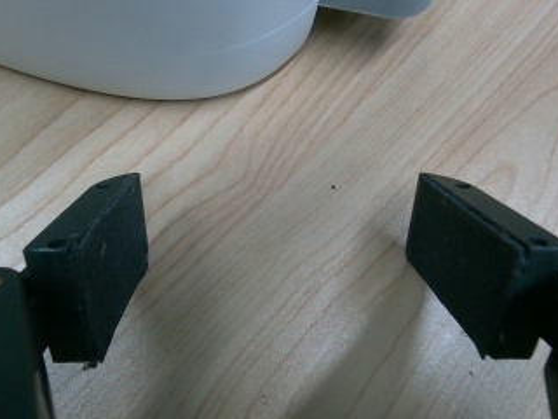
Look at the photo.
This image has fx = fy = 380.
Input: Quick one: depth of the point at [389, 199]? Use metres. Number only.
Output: 0.114
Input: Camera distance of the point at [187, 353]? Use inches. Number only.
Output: 3.6
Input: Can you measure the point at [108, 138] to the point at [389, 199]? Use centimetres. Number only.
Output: 8.8
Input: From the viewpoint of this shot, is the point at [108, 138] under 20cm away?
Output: yes
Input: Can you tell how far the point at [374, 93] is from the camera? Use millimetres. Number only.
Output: 131
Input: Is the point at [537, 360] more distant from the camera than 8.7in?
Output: no
